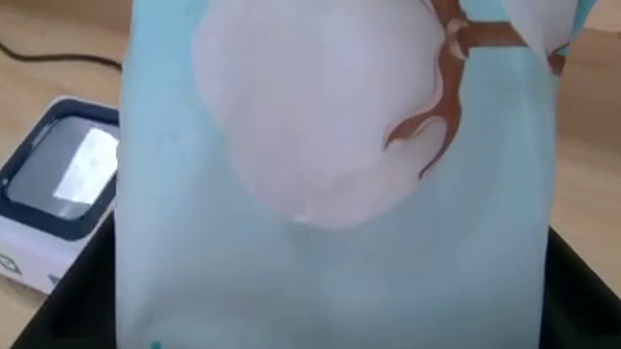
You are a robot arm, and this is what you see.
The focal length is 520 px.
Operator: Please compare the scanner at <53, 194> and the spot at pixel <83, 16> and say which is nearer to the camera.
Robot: scanner at <53, 194>
